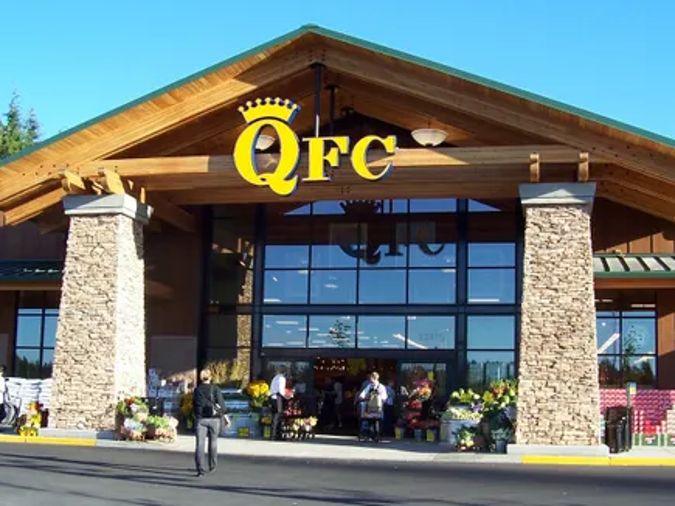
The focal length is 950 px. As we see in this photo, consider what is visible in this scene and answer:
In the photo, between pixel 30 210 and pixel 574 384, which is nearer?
pixel 574 384

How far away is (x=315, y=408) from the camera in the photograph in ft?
78.9

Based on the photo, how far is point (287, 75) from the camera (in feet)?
67.1

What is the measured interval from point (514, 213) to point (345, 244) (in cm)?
436

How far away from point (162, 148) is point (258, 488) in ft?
36.2

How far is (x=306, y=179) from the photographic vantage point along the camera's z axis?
65.3 feet

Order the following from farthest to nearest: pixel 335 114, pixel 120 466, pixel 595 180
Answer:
pixel 335 114 > pixel 595 180 > pixel 120 466

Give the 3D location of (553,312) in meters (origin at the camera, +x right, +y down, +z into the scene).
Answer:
(4.34, 1.20, 18.95)

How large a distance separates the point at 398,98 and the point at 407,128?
5.79 feet

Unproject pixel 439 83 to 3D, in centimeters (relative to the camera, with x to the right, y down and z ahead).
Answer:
(211, -350, 1945)

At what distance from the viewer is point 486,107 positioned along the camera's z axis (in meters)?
19.3

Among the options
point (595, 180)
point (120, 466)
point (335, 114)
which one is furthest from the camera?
point (335, 114)

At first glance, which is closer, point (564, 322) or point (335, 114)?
point (564, 322)

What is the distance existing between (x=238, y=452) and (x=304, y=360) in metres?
5.55

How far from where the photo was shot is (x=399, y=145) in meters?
23.5

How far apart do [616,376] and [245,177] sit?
34.0 feet

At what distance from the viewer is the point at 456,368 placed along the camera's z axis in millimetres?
23136

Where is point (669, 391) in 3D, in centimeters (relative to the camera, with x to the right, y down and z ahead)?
(735, 307, 2077)

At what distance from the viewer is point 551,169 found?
19.9 meters

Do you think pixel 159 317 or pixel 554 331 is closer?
pixel 554 331

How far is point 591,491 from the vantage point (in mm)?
13158

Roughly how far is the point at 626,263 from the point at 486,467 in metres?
7.83

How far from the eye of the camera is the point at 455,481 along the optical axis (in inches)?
554
